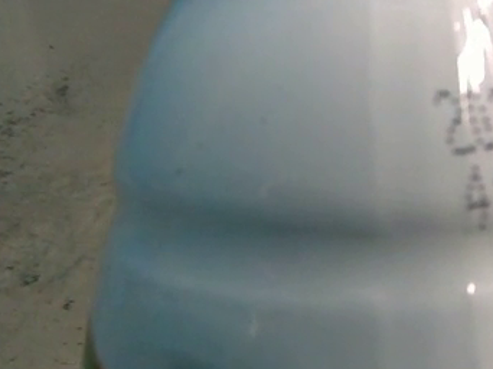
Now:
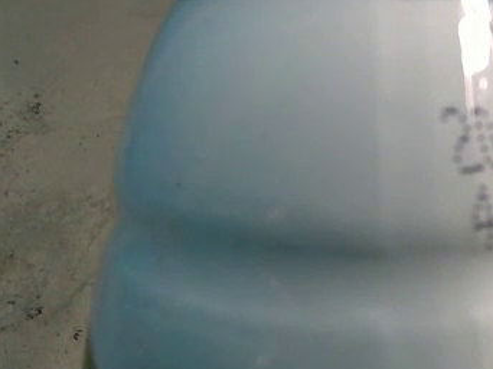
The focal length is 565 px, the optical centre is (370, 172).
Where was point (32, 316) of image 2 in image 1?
[27, 282]
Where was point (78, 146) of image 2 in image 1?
[97, 128]
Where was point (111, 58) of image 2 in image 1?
[142, 51]
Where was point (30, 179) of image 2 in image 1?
[47, 155]
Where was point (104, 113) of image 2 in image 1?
[127, 100]
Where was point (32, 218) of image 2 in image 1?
[42, 191]
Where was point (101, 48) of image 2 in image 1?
[133, 41]
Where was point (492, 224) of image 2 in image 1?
moved
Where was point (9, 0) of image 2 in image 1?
out of view
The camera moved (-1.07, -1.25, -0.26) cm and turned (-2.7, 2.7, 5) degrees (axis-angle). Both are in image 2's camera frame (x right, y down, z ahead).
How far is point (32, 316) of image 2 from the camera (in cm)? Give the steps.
Same point in image 1: (27, 282)
Lens distortion: small
With the camera's turn undone = (27, 282) rotated by (2.7, -2.7, -5) degrees = (3, 289)
Shift in x = 3 - 32 = -29 px
Pixels from centre = 3 - 370 = -367 px
Depth = (focal length * move right - pixels from centre * move ahead) / shift = (565 * (-1.07) - (-367) * (-0.26)) / (-29) = (-604.55 - 95.42) / (-29) = -699.97 / (-29) = 24.1 cm
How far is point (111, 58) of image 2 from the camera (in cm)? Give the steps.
Same point in image 1: (142, 51)
Lens distortion: small
With the camera's turn undone = (142, 51) rotated by (2.7, -2.7, -5) degrees = (97, 42)
Shift in y = 42 - 58 = -16 px
Pixels from centre = 42 - 172 = -130 px
Depth = (focal length * move down - pixels from centre * move ahead) / shift = (565 * (-1.25) - (-130) * (-0.26)) / (-16) = (-706.25 - 33.8) / (-16) = -740.05 / (-16) = 46.3 cm
